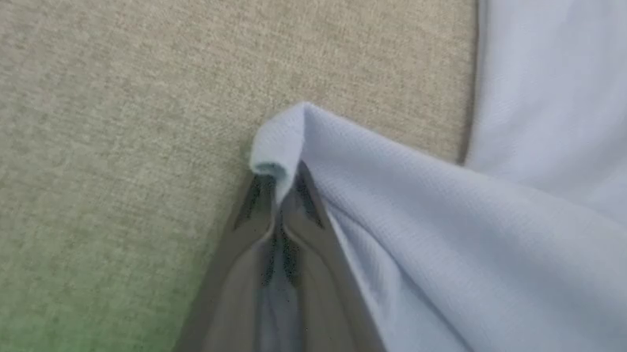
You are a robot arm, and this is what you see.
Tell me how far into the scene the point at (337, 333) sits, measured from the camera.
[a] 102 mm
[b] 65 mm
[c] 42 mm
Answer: [b] 65 mm
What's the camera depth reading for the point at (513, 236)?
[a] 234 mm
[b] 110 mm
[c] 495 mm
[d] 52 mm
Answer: [b] 110 mm
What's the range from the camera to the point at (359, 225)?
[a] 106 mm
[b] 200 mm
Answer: [a] 106 mm
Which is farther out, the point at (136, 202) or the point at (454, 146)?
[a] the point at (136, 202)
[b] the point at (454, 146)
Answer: [b] the point at (454, 146)
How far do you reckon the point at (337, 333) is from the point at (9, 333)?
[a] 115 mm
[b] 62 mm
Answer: [b] 62 mm
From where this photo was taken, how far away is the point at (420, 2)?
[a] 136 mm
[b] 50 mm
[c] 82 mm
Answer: [a] 136 mm
